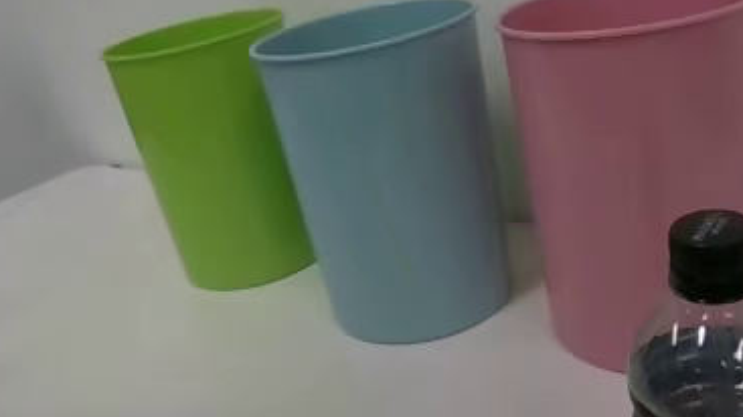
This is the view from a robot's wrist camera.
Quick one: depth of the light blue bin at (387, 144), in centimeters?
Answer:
That's 52.4 cm.
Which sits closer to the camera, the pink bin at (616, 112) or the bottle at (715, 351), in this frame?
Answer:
The bottle is nearer.
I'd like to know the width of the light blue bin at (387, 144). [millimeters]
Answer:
Around 143 mm across.
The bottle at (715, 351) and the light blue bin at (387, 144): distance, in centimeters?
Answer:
Somewhere around 29.2 cm.
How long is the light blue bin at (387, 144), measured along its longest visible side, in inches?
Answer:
I'd guess 10.2 in.
